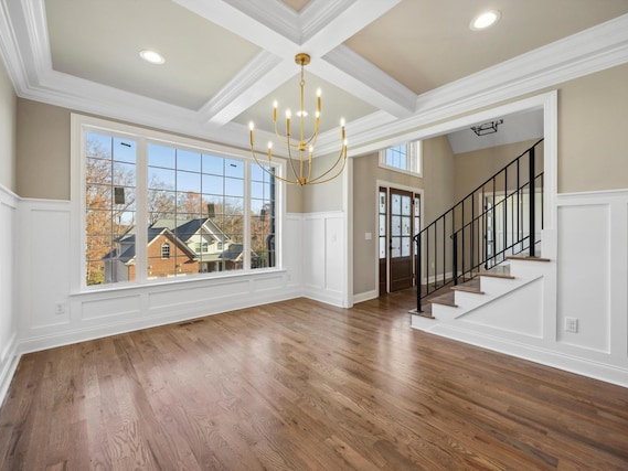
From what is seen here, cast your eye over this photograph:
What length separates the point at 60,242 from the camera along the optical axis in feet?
9.71

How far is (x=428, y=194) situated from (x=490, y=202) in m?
1.59

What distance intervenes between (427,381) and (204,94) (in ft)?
12.2

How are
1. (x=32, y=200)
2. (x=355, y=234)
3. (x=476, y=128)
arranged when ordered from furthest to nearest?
1. (x=476, y=128)
2. (x=355, y=234)
3. (x=32, y=200)

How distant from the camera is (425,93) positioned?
10.8 feet

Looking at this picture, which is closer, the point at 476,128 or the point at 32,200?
the point at 32,200

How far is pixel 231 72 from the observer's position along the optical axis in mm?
2833

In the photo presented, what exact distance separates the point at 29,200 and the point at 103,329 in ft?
5.04

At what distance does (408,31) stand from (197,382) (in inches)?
129

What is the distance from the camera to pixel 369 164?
16.8 ft

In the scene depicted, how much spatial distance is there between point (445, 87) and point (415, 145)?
3.35 m

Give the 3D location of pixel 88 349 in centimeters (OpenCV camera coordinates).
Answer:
(-230, 116, 286)

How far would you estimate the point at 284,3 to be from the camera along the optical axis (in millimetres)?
2013

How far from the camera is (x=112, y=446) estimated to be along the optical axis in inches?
61.9

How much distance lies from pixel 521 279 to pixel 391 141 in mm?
2227

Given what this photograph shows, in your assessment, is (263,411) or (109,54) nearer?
(263,411)

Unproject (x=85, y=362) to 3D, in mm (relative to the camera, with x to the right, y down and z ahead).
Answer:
(-2100, 1165, 2570)

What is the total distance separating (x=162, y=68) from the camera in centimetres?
278

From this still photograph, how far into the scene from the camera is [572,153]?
97.8 inches

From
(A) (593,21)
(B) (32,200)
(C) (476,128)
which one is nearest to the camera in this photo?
(A) (593,21)

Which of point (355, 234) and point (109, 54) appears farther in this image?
point (355, 234)

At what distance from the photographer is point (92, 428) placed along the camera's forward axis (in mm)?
1714

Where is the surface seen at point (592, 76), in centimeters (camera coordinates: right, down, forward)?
(233, -133, 239)
